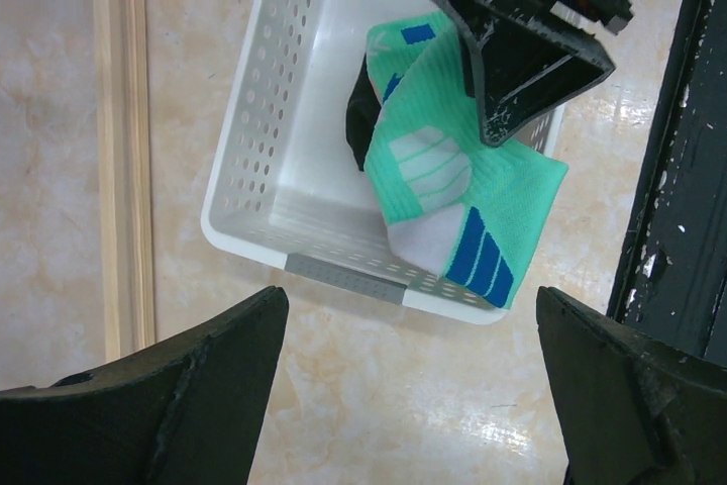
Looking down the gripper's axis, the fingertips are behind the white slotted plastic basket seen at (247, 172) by 16.3cm.
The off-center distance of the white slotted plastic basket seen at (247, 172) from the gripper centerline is 11.9cm left.
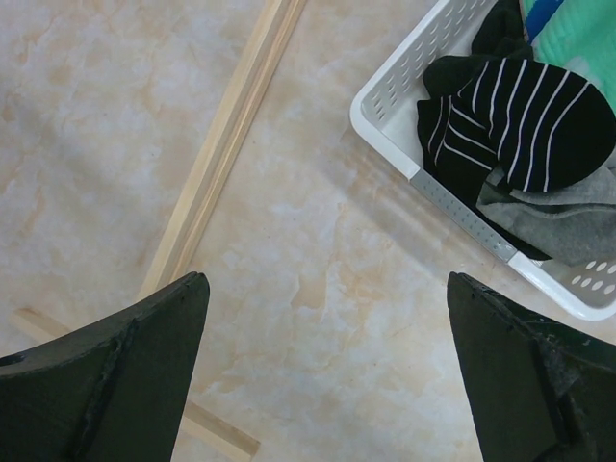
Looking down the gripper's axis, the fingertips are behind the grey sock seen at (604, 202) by 9.3cm.
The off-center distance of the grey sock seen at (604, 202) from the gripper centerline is 16.8cm right.
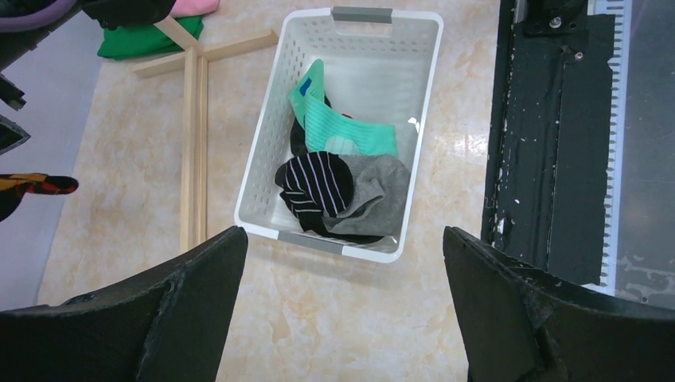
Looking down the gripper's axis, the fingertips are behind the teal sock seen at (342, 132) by 26.3cm.
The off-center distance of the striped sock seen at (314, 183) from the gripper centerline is 3.5cm left.
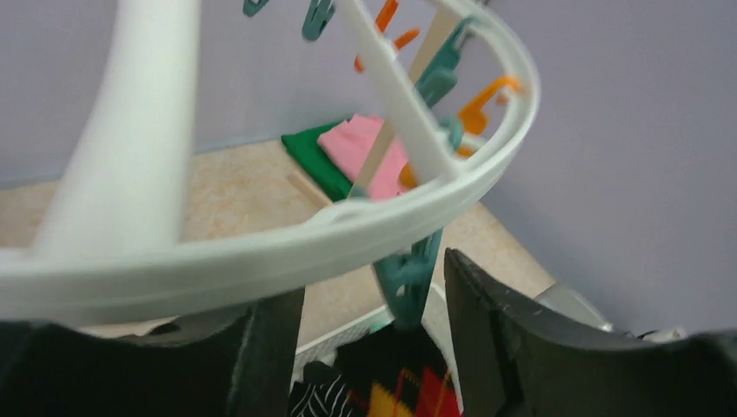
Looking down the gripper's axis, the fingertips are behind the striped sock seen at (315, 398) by 3.1cm.
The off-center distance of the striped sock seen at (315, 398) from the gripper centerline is 7.0cm left.
